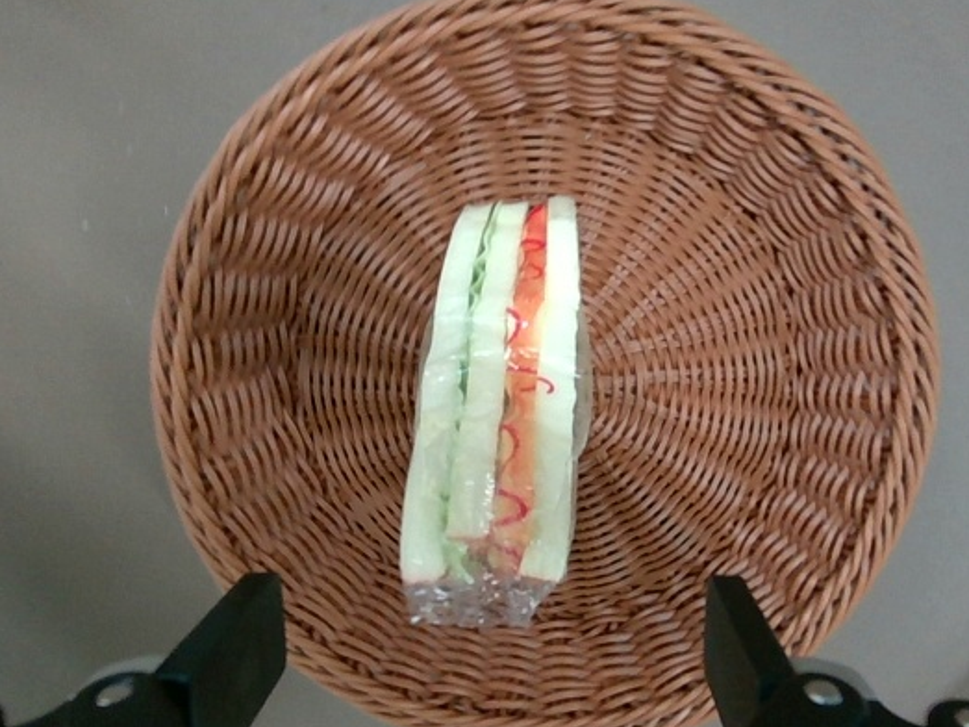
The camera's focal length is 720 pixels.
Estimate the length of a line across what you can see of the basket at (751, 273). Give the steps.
True size ≈ 29.1 cm
Opposite edges: (213, 574), (872, 156)
Size in the image = √((872 − 213)² + (574 − 156)²) = 780 px
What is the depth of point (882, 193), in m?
0.254
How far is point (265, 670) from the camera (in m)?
0.139
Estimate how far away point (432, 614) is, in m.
0.196
